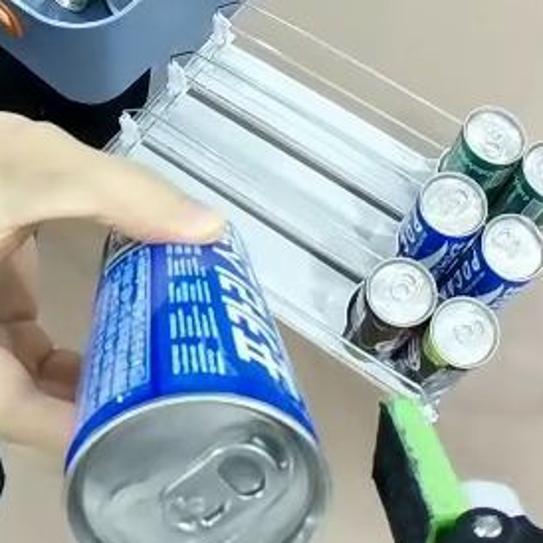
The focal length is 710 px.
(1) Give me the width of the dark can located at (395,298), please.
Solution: 0.051 meters
